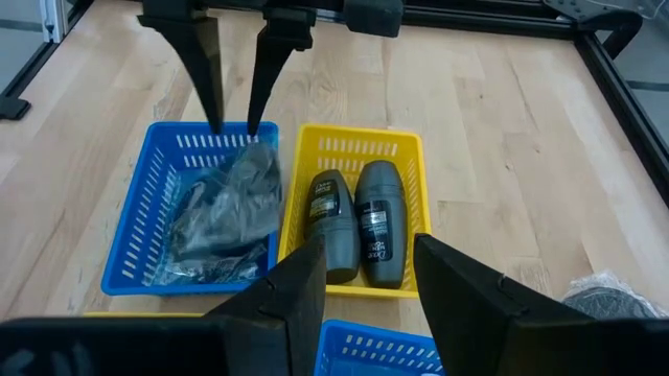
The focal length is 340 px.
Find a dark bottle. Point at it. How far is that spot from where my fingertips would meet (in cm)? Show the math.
Where the fingertips would meet: at (370, 248), depth ≈ 10.9 cm
Dark bottle: at (330, 224), depth ≈ 27.2 cm
Ahead = object depth - fingertip depth = 27.2 - 10.9 = 16.3 cm
Right of the fingertips ≈ -1.5 cm
Down from the fingertips ≈ 0.8 cm
Distance = √(ahead² + right² + down²) = √(16.3² + (-1.5)² + 0.8²) = 16.4 cm
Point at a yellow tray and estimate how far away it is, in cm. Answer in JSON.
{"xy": [336, 146], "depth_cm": 32.3}
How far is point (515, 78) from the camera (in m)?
0.461
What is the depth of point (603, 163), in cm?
39.0
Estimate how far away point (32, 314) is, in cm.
26.1
